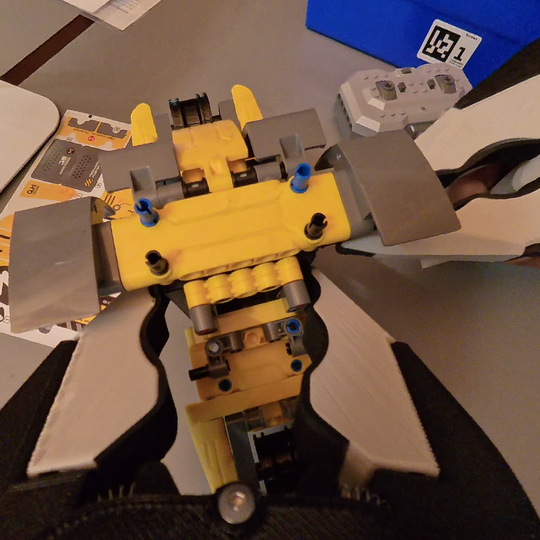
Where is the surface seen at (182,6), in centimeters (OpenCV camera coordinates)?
(-9.2, -26.7, 35.1)

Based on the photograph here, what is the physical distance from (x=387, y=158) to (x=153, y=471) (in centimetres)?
10.9

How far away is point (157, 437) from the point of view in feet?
0.21

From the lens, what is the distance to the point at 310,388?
0.07 metres

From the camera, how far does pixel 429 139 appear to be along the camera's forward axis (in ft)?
0.45

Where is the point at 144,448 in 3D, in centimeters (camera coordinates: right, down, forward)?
(-2.6, 3.7, 6.1)

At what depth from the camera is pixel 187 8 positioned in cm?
35.0

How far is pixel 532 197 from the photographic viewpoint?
13.0 centimetres

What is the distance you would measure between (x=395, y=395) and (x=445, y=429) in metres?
0.01

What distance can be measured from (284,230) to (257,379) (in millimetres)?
60

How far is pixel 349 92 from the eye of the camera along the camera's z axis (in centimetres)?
27.0

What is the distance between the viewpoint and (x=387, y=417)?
0.07 meters

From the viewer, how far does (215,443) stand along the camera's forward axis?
4.68 inches

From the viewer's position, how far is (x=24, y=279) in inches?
3.35

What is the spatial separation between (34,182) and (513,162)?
30.0 centimetres

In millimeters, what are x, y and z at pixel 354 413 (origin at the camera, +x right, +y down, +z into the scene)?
(18, 32, 70)

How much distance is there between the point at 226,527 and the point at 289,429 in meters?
0.08
